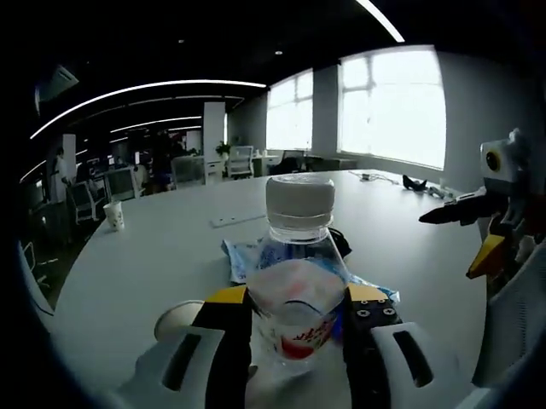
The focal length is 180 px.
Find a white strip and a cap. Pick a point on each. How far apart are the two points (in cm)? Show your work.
White strip: pixel (181, 81), depth ~ 256.0 cm
Cap: pixel (299, 198), depth ~ 7.1 cm
Gap across the image ~ 358.5 cm
Depth gap = 256.0 - 7.1 = 248.9 cm
Distance = sqrt(gap across the image**2 + depth gap**2) = sqrt(358.5**2 + 248.9**2) = 436.4 cm
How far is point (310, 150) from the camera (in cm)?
333.8
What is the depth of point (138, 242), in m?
0.321
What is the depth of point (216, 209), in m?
0.550
